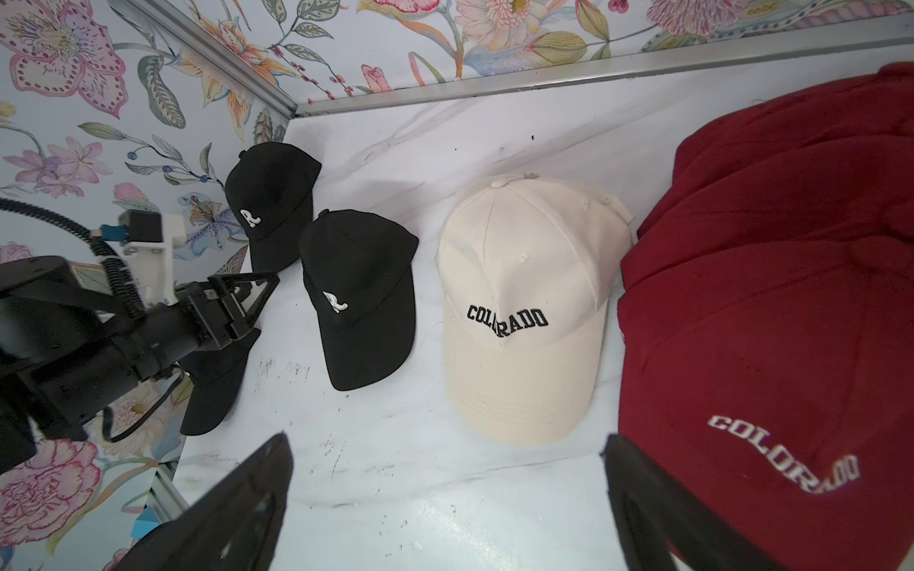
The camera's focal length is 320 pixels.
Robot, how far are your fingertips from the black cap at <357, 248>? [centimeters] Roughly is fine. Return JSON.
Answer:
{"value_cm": 34}
